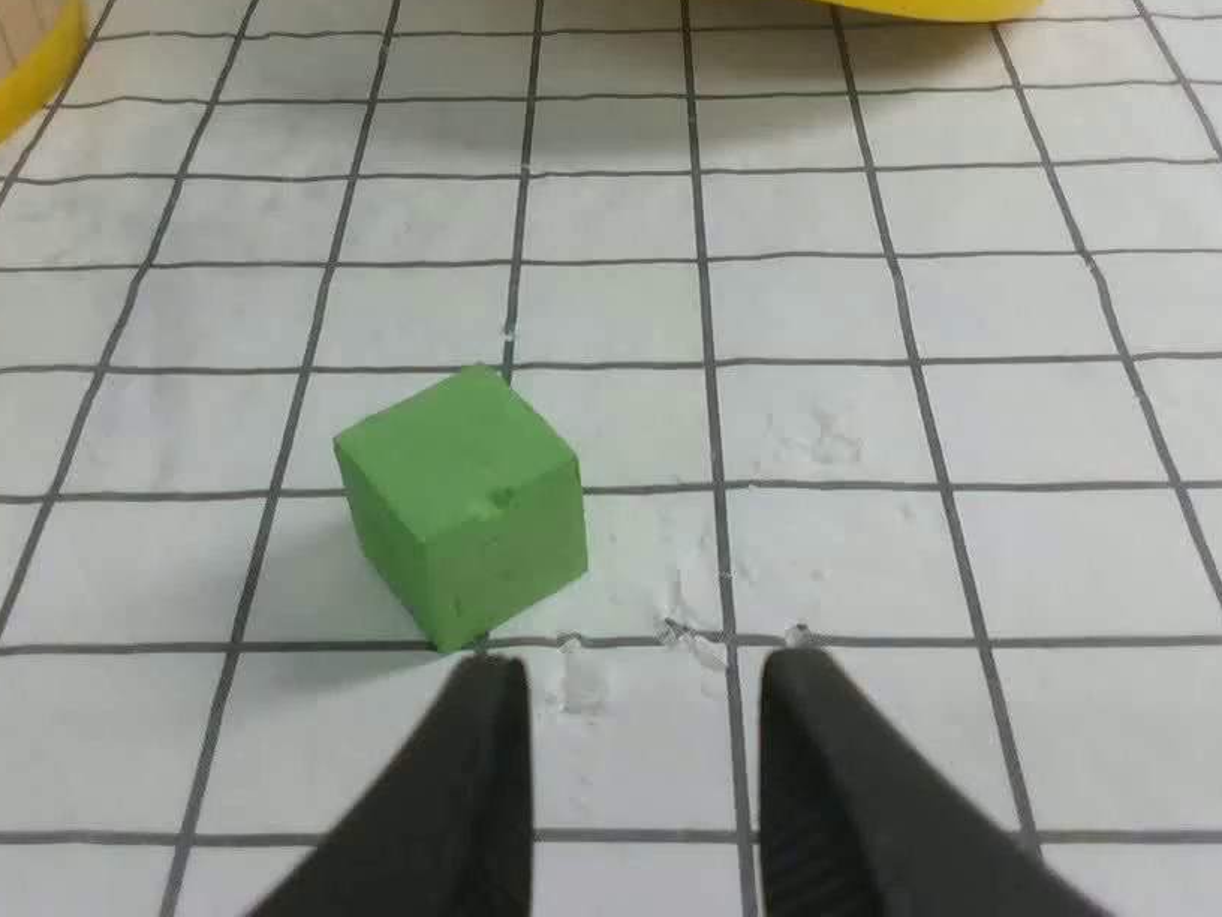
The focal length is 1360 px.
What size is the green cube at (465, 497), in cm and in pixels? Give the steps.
True span ~ 4.8 cm
Opposite edges: (403, 400), (534, 604)
Apparent span = sqrt((534 - 403)**2 + (604 - 400)**2) = 242 px
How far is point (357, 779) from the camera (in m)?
0.24
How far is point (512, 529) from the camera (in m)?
0.25
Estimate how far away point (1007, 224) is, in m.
0.36
